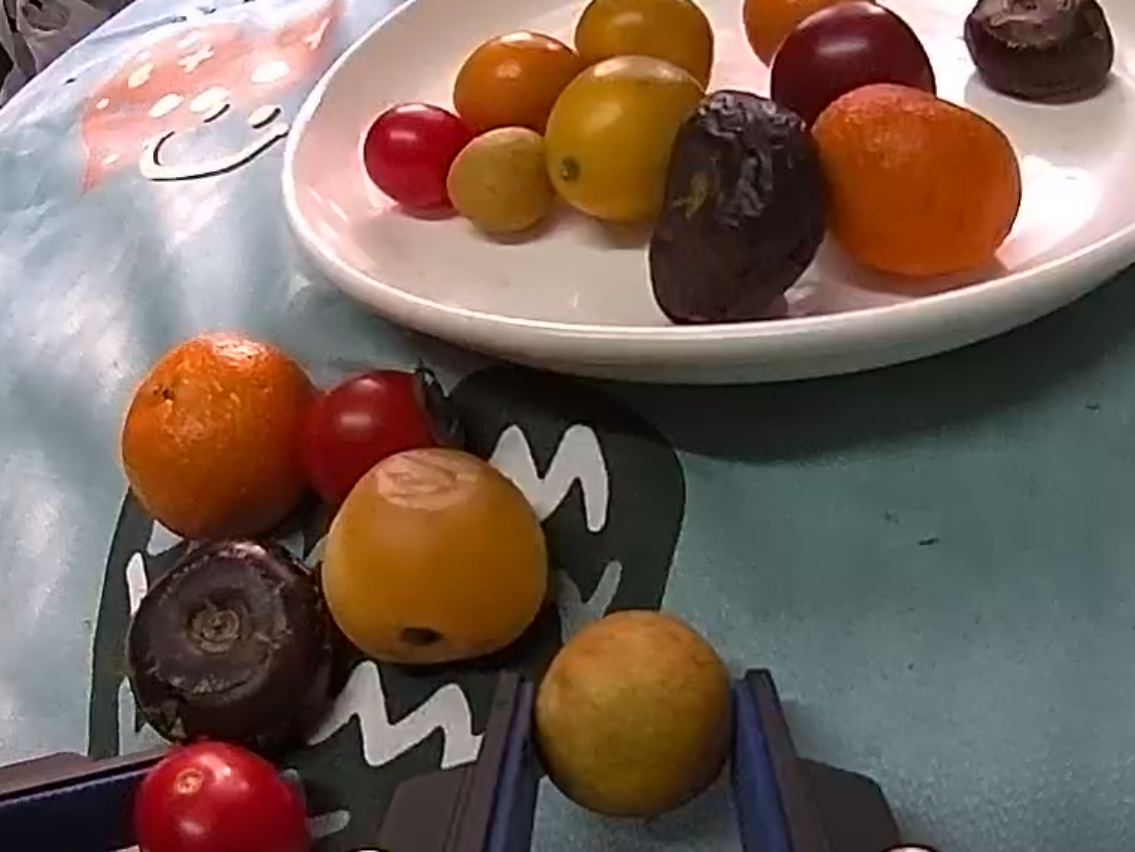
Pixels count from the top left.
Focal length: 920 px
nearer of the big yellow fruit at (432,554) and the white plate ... The big yellow fruit
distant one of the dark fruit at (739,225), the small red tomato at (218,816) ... The dark fruit
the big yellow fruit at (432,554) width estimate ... 3.8 cm
